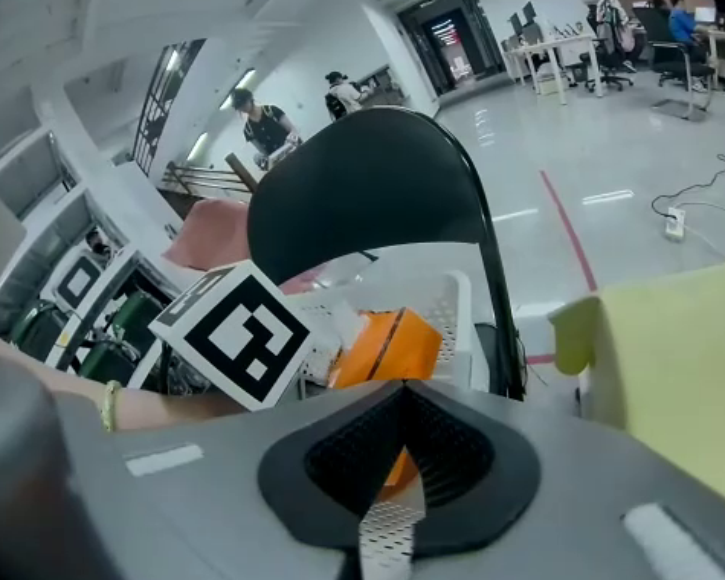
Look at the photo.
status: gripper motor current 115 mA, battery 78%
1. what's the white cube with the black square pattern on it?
it's a cube with a fiducial marker printed on it, the kind used for tracking.
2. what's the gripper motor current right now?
115 mA
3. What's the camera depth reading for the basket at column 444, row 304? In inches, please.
About 9.7 inches.
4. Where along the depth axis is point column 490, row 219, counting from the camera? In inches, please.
Its depth is about 8.4 inches.
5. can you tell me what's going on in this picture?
a gripper's-eye view of a bright indoor workspace, with a black chair back, a white basket holding something orange, a patterned cube, and a few people in the background.
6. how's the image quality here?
a bit soft, with wide-angle distortion
